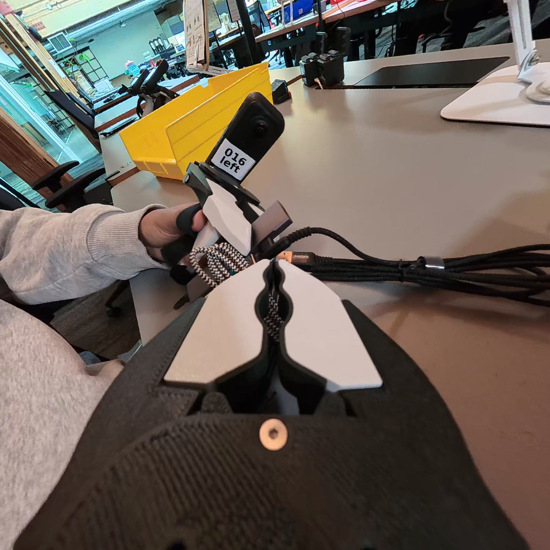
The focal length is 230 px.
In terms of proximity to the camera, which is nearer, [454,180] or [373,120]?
[454,180]

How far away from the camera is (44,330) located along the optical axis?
9.36 inches

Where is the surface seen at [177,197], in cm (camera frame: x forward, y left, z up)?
(44.5, 18.8, 15.0)

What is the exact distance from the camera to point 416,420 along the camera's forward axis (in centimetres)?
5.7

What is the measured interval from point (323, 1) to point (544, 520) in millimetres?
2776

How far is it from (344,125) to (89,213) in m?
0.423

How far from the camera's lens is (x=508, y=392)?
12.9 cm

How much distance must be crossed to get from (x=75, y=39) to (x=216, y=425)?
739.3 cm

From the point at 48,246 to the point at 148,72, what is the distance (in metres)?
1.105

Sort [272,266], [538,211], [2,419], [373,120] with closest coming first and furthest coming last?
[272,266] → [2,419] → [538,211] → [373,120]

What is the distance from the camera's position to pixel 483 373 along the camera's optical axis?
0.138 metres

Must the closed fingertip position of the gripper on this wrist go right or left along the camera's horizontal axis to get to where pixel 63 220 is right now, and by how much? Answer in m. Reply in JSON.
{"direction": "left", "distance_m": 0.265}

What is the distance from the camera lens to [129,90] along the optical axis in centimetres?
98.4

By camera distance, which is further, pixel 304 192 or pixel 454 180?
pixel 304 192

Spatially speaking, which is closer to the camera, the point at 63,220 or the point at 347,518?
the point at 347,518

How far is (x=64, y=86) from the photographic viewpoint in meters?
4.415

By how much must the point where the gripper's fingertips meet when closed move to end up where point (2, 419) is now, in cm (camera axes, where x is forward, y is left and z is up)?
(2.2, 19.8, -11.3)

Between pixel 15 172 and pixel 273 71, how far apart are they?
5.026 feet

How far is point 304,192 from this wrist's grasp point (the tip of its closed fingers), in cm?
20.7

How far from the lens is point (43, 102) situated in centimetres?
452.0

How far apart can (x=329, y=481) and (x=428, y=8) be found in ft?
7.057

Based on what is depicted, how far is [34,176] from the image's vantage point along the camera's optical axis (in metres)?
1.353

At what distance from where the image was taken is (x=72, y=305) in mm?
1661

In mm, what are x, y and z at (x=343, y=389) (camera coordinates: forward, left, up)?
(64, -19, -32)

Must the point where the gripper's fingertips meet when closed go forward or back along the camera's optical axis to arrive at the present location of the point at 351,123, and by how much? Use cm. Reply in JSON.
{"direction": "forward", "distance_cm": 26.4}

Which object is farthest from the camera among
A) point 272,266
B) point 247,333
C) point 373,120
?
point 373,120

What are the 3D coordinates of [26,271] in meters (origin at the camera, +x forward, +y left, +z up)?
(0.270, 0.290, 0.004)
